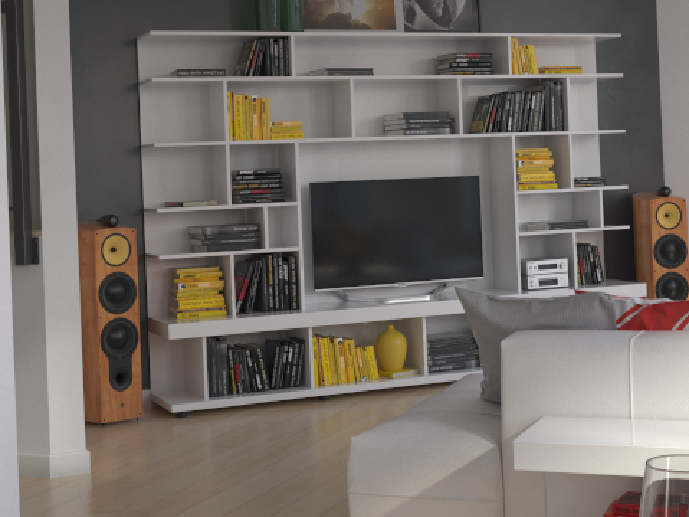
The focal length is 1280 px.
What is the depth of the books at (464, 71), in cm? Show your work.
Edge pixels: (437, 70), (492, 71)
Physical span: about 32.9 cm
Span in the image = sqrt((492 - 437)^2 + (71 - 70)^2) = 55 px
Depth = focal length * physical span / span in the image = 1280 * 32.9 / 55 = 765.7 cm
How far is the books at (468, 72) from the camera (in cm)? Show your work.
Edge pixels: (437, 71), (492, 71)
Physical span: about 33.3 cm
Span in the image = 492 - 437 = 55 px
Depth = focal length * physical span / span in the image = 1280 * 33.3 / 55 = 775.0 cm
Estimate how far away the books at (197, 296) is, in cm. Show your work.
Edge pixels: (171, 295), (224, 297)
Physical span: about 29.6 cm
Span in the image = sqrt((224 - 171)^2 + (297 - 295)^2) = 53 px
Depth = focal length * physical span / span in the image = 1280 * 29.6 / 53 = 714.9 cm
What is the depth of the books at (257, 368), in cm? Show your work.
Edge pixels: (257, 345), (260, 391)
Physical span: about 25.1 cm
Span in the image = sqrt((260 - 257)^2 + (391 - 345)^2) = 46 px
Depth = focal length * physical span / span in the image = 1280 * 25.1 / 46 = 698.4 cm
